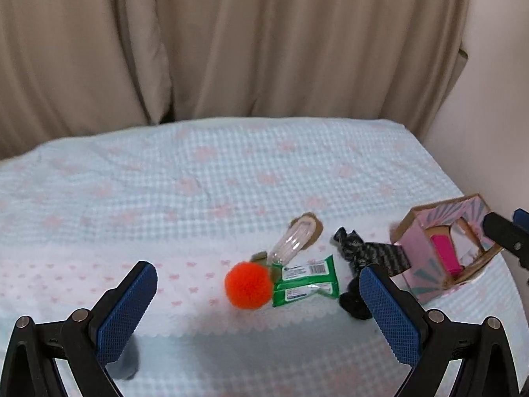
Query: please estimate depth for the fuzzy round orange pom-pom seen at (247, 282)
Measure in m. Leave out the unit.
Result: 0.327
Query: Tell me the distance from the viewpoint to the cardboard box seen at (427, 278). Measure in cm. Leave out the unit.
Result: 35.1
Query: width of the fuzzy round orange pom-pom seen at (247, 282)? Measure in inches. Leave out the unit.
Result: 2.7
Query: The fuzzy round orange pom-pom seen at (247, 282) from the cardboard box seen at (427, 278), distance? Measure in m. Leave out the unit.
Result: 0.334
